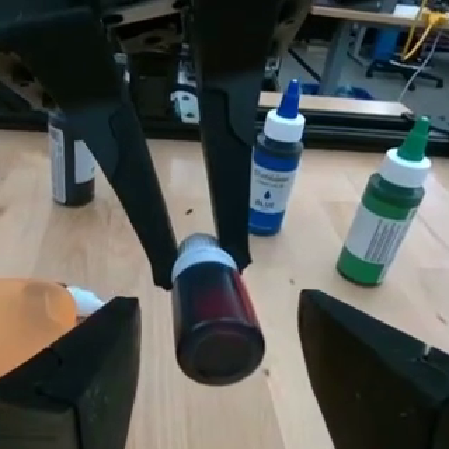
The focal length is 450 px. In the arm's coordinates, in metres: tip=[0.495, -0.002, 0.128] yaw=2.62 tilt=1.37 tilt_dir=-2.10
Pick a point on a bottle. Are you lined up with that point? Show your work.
Bottle: at (394, 191)
Spot straight below the gripper: (222, 306)
Error right in the picture ≈ 0.125 m
Error up in the picture ≈ 0.166 m
Picture right, in the arm's axes = (cos(yaw), sin(yaw)) = (cos(2.62), sin(2.62)) = (-0.867, 0.498)
Picture up, in the arm's axes = (-sin(yaw), cos(yaw)) = (-0.498, -0.867)
Move = error right × picture right + error up × picture up = 0.125 × (-0.867, 0.498) + 0.166 × (-0.498, -0.867) = (-0.191, -0.082) m
Target = tip + move = (0.495, -0.002) + (-0.191, -0.082) = (0.304, -0.084) m
Distance to move = √((-0.191)² + (-0.082)²) = 0.208 m
Lined up (within 0.02 m)? 0.208 ≥ 0.02, so no
